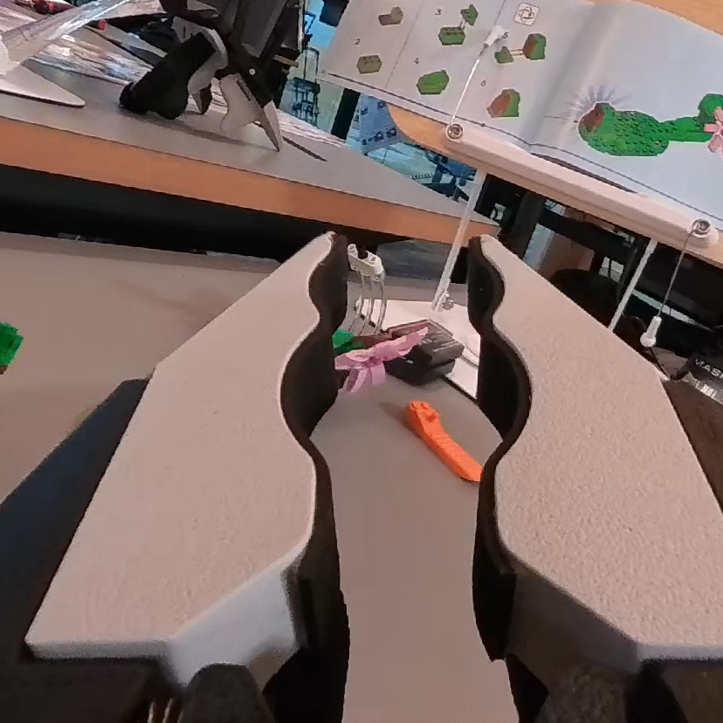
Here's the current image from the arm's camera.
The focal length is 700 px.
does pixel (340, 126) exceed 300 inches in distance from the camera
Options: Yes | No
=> No
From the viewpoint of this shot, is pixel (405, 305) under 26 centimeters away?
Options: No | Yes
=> No
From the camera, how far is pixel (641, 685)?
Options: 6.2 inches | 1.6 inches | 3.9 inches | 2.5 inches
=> 2.5 inches
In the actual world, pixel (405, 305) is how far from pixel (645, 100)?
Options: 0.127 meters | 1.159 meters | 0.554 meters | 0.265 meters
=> 0.265 meters
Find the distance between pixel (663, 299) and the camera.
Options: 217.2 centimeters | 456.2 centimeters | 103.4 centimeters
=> 217.2 centimeters
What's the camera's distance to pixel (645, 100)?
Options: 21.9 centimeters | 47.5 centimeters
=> 47.5 centimeters
